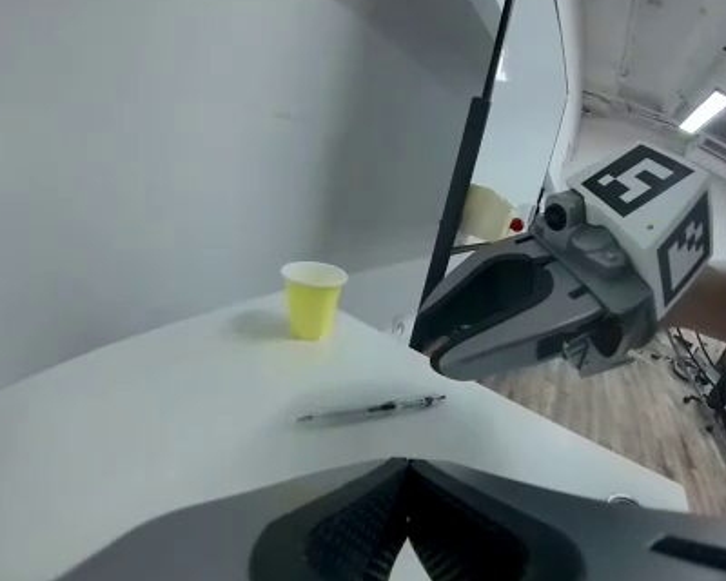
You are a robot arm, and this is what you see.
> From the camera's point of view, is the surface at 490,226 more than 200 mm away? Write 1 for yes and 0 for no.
1
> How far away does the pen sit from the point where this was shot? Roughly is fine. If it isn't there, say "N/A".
231 mm
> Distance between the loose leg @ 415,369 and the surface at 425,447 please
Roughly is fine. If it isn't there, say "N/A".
N/A
